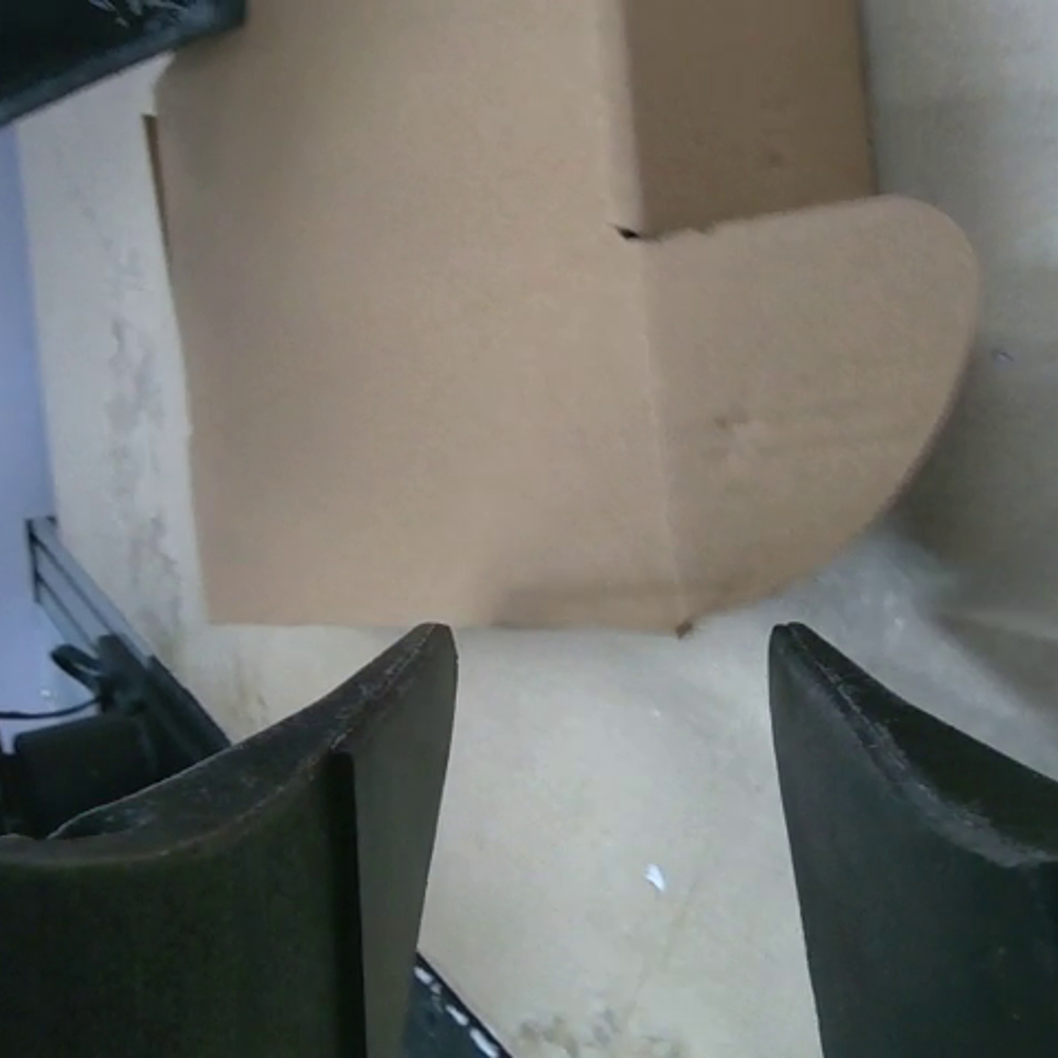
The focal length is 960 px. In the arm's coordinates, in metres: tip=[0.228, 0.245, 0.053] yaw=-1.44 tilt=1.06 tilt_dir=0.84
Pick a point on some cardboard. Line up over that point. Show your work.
Cardboard: pixel (578, 329)
Where the gripper would land: (791, 599)
Error right in the picture ≈ 0.005 m (measured parallel to the ground, though from here the point appears left of the landing spot)
Error up in the picture ≈ 0.047 m
Picture right, in the arm's axes = (cos(yaw), sin(yaw)) = (cos(-1.44), sin(-1.44)) = (0.130, -0.991)
Picture up, in the arm's axes = (-sin(yaw), cos(yaw)) = (0.991, 0.130)
Move = error right · picture right + error up · picture up = 0.005 · (0.130, -0.991) + 0.047 · (0.991, 0.130) = (0.047, 0.001) m
Goal = tip + move = (0.228, 0.245) + (0.047, 0.001) = (0.275, 0.246) m
Distance to move = √(0.047² + 0.001²) = 0.047 m
Lined up before the move (within 0.02 m)? 0.047 ≥ 0.02, so no
